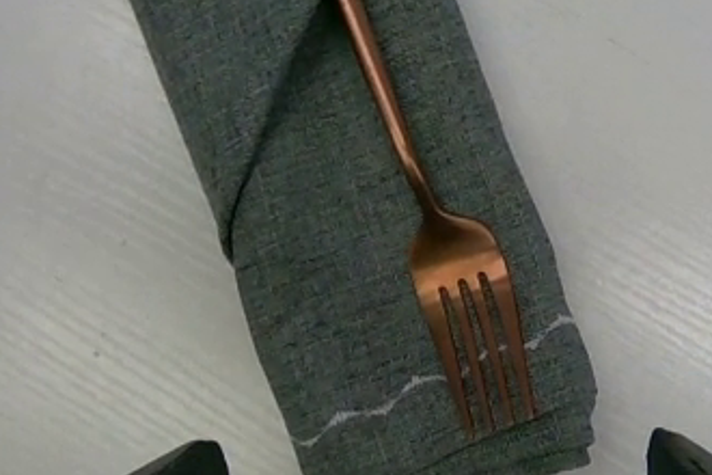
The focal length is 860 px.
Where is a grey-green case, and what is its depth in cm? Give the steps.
Location: (288, 104)
Endpoints: (202, 189), (485, 81)
Size in the image = √((485 - 202)² + (189 - 81)²) = 303 px
Real size ≈ 8.4 cm
Distance from the camera = focal length · real size / size in the image = 860 · 8.4 / 303 = 23.8 cm
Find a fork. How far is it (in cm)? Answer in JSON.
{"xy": [464, 288], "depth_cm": 24.0}
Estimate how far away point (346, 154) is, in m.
0.241
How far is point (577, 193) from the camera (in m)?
0.256
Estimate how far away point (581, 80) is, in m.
0.254
